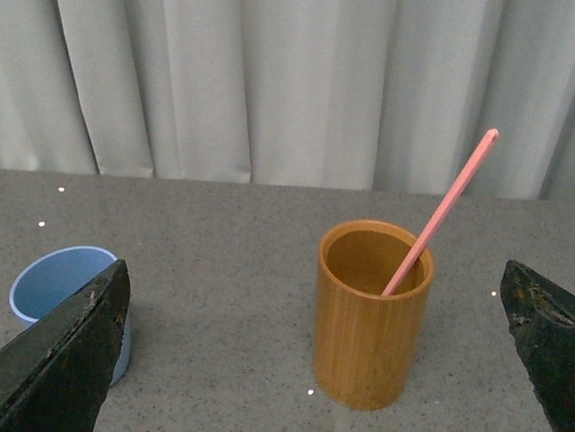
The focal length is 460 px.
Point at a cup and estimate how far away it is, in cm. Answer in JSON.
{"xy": [366, 329], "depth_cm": 31.1}
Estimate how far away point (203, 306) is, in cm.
45.2
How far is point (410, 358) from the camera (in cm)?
34.6
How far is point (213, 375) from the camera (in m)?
0.386
